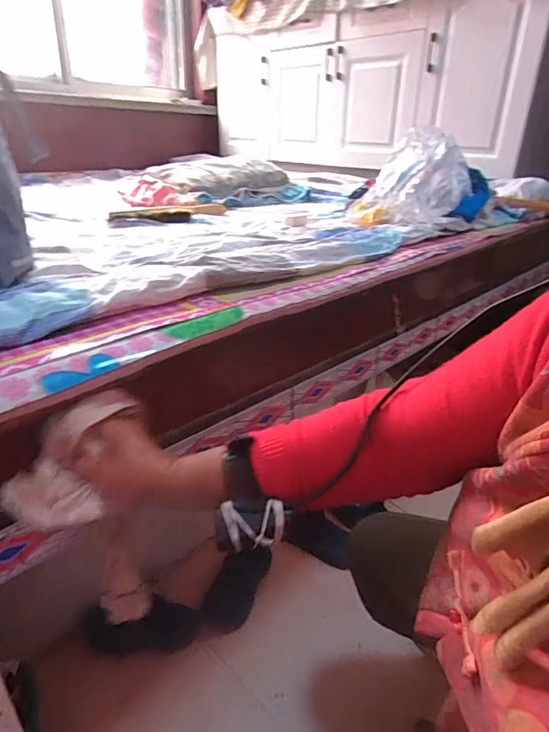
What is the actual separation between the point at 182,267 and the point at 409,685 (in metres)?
0.845

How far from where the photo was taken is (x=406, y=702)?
822 millimetres

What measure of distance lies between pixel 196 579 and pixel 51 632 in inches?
11.77

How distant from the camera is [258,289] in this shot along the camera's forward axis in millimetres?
664

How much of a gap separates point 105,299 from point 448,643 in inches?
18.32

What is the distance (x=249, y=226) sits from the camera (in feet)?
3.712

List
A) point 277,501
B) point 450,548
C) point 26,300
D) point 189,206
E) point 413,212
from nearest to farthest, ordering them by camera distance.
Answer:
point 450,548 < point 277,501 < point 26,300 < point 413,212 < point 189,206

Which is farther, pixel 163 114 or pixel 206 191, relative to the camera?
pixel 163 114

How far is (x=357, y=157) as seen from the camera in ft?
6.581

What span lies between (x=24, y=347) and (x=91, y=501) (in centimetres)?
17.1

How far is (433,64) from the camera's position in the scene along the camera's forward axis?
1.602 meters

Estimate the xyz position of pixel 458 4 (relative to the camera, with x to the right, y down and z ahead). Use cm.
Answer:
(59.3, -116.7, 147.6)

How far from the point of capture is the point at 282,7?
6.490 feet

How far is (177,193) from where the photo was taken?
4.511 ft

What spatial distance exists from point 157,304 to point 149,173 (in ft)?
3.588

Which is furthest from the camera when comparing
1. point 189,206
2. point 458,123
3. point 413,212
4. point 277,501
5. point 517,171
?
point 517,171

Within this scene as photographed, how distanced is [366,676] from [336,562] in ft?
0.850

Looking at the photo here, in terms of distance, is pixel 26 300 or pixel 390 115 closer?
pixel 26 300

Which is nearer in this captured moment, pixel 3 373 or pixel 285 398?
pixel 3 373

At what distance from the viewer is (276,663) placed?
89.3 cm

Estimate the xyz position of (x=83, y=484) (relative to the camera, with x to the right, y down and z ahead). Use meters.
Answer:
(-0.182, 0.114, 0.437)

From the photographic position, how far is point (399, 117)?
1.760m

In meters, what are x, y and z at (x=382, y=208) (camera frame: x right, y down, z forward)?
(0.242, -0.351, 1.020)
